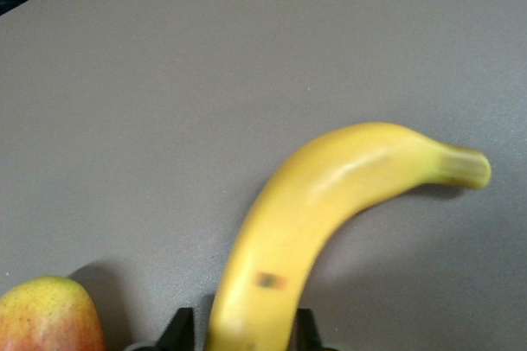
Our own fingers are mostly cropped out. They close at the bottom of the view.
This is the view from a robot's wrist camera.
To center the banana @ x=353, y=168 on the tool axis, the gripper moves 47 mm right and 82 mm up.
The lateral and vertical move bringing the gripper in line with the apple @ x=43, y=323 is 85 mm left and 16 mm up.
